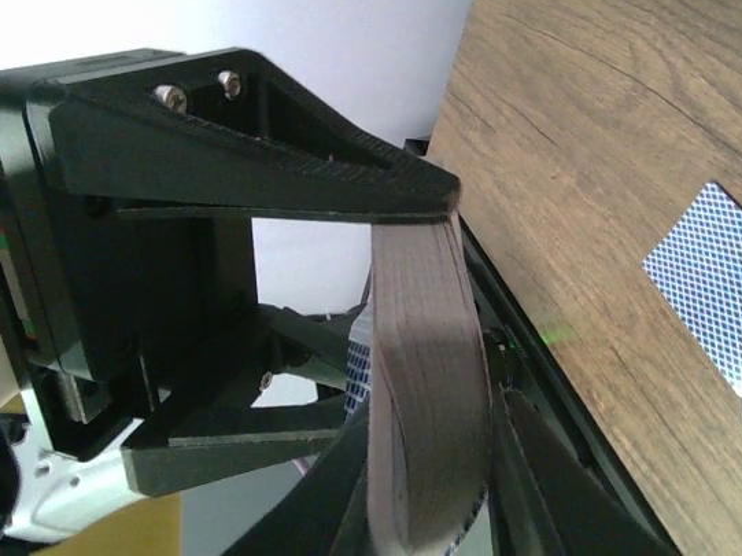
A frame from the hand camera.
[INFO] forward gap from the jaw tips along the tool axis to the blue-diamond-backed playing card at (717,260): 0.159 m
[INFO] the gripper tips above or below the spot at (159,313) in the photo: below
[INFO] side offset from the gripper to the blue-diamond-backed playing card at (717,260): right 0.134 m
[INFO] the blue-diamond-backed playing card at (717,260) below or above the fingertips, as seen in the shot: above
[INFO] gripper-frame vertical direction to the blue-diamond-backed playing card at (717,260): down
